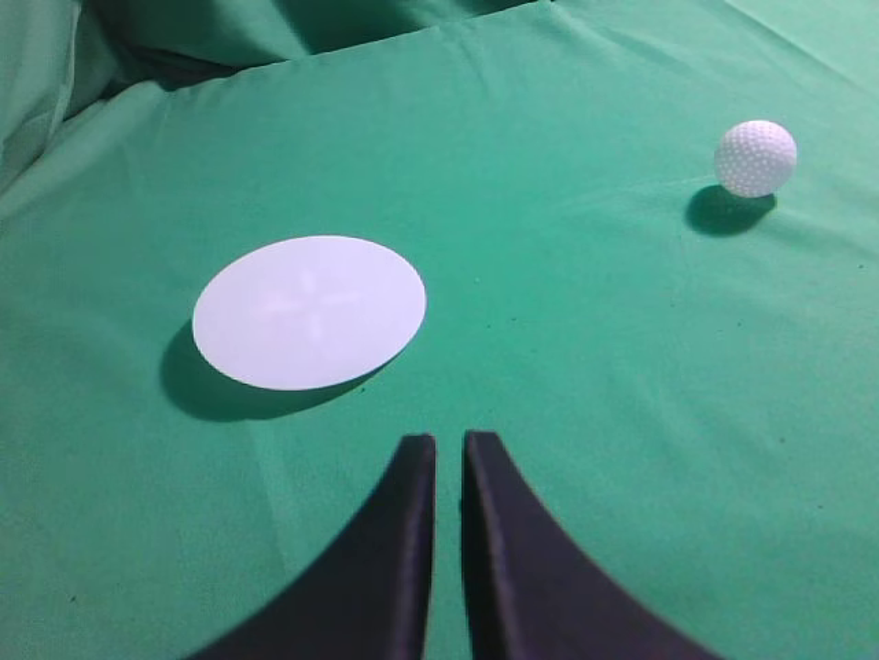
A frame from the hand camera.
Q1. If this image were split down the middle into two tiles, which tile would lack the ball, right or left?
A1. Left.

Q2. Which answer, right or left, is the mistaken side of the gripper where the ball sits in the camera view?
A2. Left.

